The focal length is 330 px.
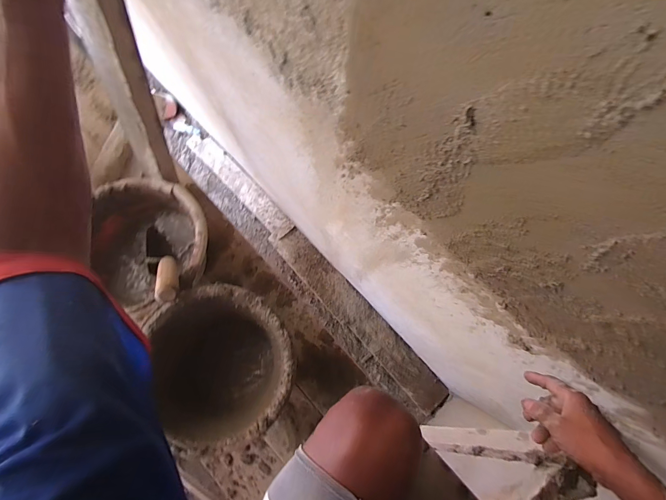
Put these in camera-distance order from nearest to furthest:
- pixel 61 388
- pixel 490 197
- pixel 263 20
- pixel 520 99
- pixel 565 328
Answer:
pixel 61 388
pixel 520 99
pixel 490 197
pixel 565 328
pixel 263 20

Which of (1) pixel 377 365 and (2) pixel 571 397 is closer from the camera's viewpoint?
(2) pixel 571 397

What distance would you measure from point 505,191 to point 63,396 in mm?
502

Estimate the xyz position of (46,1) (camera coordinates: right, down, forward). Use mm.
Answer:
(-230, -200, 269)

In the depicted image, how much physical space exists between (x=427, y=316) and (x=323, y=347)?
0.80 meters

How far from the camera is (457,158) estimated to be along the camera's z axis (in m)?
0.49

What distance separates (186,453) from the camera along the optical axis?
49.9 centimetres

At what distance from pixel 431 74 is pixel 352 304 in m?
2.22

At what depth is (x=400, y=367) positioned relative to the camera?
8.138 ft

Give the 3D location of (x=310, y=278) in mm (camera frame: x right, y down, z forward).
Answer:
(-185, 231, 2723)

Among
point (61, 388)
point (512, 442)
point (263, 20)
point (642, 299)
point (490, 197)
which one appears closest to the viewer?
point (61, 388)

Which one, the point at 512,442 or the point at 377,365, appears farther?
the point at 377,365

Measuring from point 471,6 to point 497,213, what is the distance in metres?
0.29

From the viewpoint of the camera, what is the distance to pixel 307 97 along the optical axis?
2.516 ft

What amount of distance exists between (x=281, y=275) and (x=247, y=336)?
2.12 metres

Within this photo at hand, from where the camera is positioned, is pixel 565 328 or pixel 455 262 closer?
pixel 565 328

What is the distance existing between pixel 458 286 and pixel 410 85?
1.797ft

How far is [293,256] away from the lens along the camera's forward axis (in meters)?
2.75

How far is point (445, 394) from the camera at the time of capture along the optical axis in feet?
7.96

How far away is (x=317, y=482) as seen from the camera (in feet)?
1.14

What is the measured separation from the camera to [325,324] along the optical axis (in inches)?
105.06

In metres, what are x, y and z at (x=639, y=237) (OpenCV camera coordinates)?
(0.316, -0.013, 0.344)

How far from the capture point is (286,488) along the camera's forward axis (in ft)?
1.23
